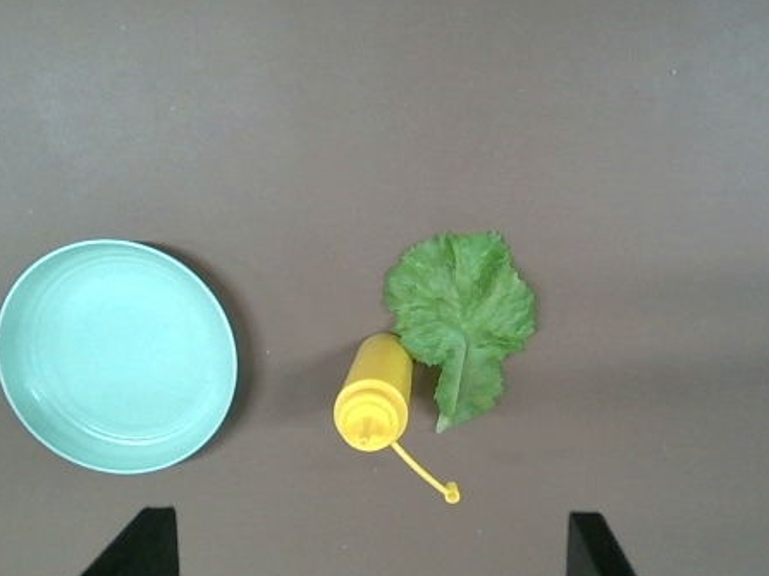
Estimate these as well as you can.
[request] How far would the fingers have to move in a straight line to touch the green lettuce leaf at (458, 298)?
[reply] 38.0 cm
[request] Would you say the yellow squeeze bottle at (374, 401) is less than 12 cm from the gripper's fingertips? True or false?
[reply] False
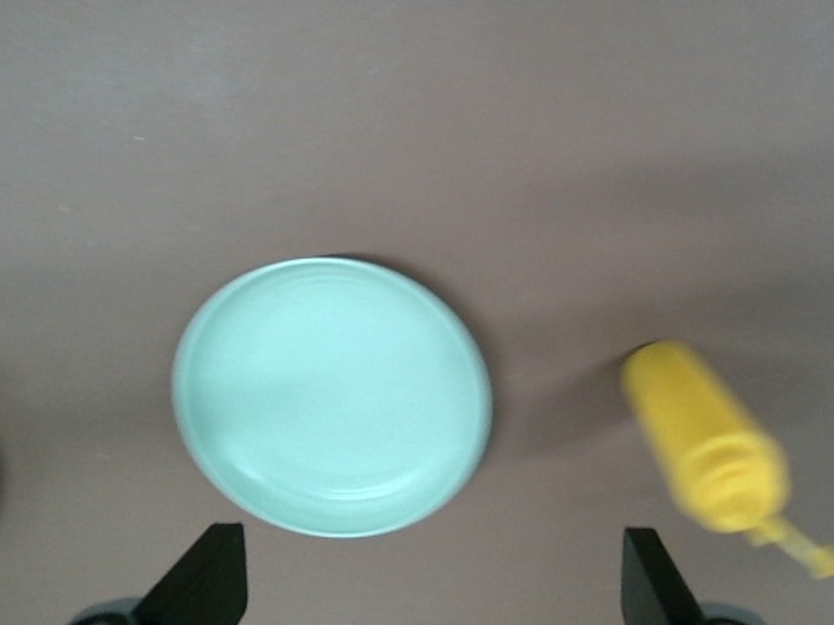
[request] How far would the fingers have to move in a straight line to touch the mint green plate at (334, 383)?
[reply] 28.3 cm
[request] Would you say the yellow squeeze bottle at (723, 466) is less than 9 cm from the gripper's fingertips? True or false?
[reply] False
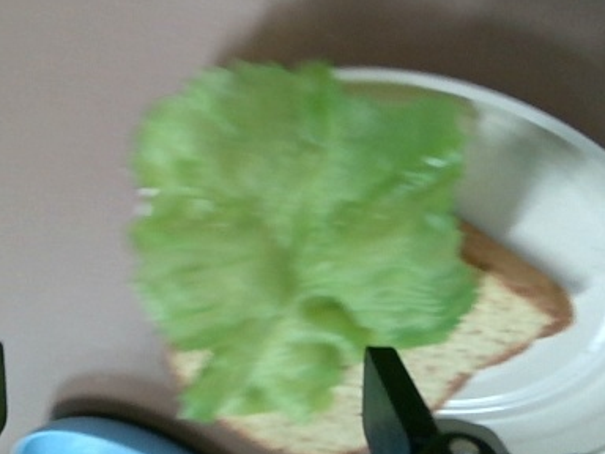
[request] How far would the fingers have to move in a straight line to touch the slice at (522, 308)?
[reply] 11.8 cm
